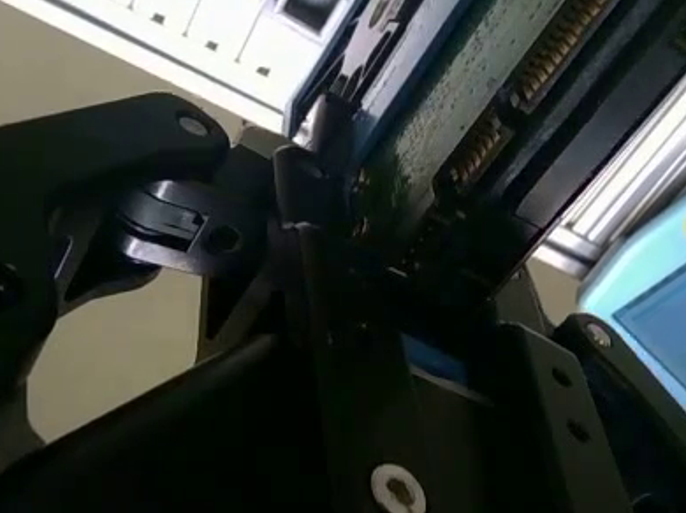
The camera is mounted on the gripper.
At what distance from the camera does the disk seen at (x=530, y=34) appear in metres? Approximately 0.097 meters
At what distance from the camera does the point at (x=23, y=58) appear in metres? Approximately 1.312 meters
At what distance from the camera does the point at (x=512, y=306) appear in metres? Approximately 0.120 meters
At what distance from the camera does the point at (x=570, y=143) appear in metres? Approximately 0.099 meters
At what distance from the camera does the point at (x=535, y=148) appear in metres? Approximately 0.100 meters
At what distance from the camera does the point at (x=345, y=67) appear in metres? Approximately 0.162 meters
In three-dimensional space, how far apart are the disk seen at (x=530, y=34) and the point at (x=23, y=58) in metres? Approximately 1.417 meters
